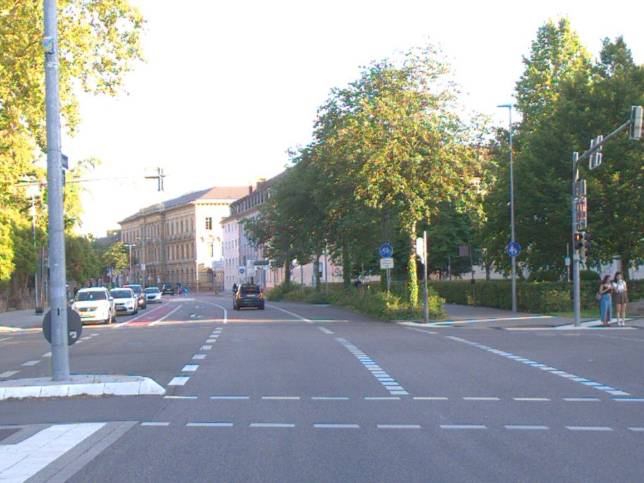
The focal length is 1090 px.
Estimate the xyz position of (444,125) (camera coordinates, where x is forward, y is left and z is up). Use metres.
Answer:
(42.73, -4.77, 4.32)

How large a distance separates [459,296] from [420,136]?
15632 mm

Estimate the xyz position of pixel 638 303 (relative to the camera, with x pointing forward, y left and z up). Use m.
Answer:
(41.71, -12.06, -2.26)

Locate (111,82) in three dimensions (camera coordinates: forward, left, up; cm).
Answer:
(4253, 819, 588)

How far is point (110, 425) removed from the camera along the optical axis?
1179cm

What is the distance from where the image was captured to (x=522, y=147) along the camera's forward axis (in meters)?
54.6

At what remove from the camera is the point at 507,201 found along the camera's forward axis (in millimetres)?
53076

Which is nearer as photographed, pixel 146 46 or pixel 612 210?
pixel 146 46

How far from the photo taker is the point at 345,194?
46.1 metres

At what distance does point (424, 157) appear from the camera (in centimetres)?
4279

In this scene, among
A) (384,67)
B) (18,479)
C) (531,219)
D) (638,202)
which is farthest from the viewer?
(384,67)

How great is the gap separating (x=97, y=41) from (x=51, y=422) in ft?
98.7

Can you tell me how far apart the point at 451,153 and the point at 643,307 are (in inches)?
361

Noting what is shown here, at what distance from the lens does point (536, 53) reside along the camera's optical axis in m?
57.0

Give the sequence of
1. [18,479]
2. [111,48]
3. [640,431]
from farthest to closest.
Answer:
[111,48] → [640,431] → [18,479]

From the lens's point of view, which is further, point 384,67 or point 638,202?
point 384,67

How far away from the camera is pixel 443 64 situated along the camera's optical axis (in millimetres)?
43177

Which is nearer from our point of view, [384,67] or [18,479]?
[18,479]

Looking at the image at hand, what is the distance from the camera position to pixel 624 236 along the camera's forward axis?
149 ft

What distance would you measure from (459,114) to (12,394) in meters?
31.5

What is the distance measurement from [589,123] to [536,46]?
9.99 meters

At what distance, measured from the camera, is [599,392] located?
52.0ft

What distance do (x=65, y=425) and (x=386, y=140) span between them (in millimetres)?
34494
